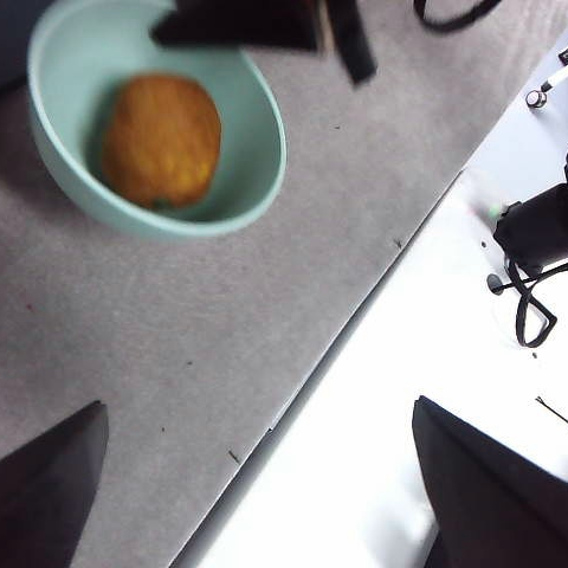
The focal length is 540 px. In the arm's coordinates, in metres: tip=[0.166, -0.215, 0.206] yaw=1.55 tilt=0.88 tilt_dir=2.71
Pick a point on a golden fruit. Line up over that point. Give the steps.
Golden fruit: at (161, 140)
Going straight down, the gripper lands at: (109, 479)
Offset right in the image ~ -0.006 m (measured in the arm's xy plane; from this camera angle, the point appears right of the landing spot)
Offset up in the image ~ 0.156 m
Image right, in the arm's axes = (cos(yaw), sin(yaw)) = (cos(1.55), sin(1.55)) = (0.021, 1.000)
Image up, in the arm's axes = (-sin(yaw), cos(yaw)) = (-1.000, 0.021)
Move = offset right * image right + offset up * image up = -0.006 * (0.021, 1.000) + 0.156 * (-1.000, 0.021) = (-0.156, -0.003) m
Target = tip + move = (0.166, -0.215) + (-0.156, -0.003) = (0.010, -0.218) m
Length of the move = sqrt((-0.156)**2 + (-0.003)**2) = 0.156 m
Lined up before moving (within 0.02 m)? 0.156 >= 0.02, so no
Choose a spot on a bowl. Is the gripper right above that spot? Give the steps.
Bowl: at (64, 70)
Going straight down, the gripper lands at: (109, 479)
Offset right in the image ~ -0.056 m
Offset up in the image ~ 0.185 m
Image right, in the arm's axes = (cos(yaw), sin(yaw)) = (cos(1.55), sin(1.55)) = (0.021, 1.000)
Image up, in the arm's axes = (-sin(yaw), cos(yaw)) = (-1.000, 0.021)
Move = offset right * image right + offset up * image up = -0.056 * (0.021, 1.000) + 0.185 * (-1.000, 0.021) = (-0.186, -0.052) m
Target = tip + move = (0.166, -0.215) + (-0.186, -0.052) = (-0.020, -0.267) m
Length of the move = sqrt((-0.186)**2 + (-0.052)**2) = 0.193 m
Lined up (within 0.02 m)? 0.193 >= 0.02, so no
